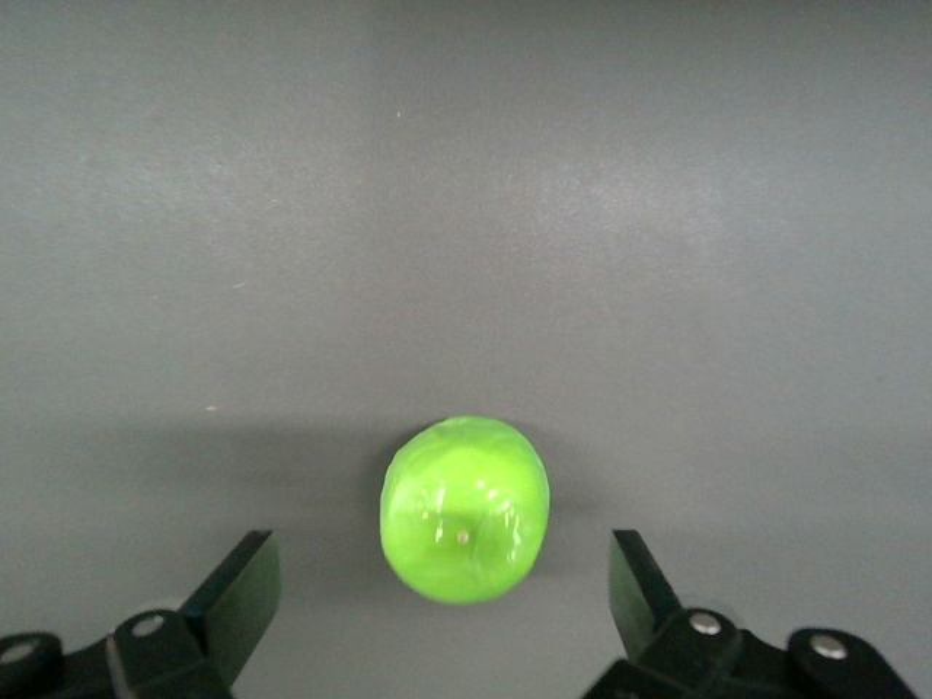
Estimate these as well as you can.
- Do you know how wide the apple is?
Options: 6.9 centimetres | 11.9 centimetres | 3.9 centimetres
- 6.9 centimetres
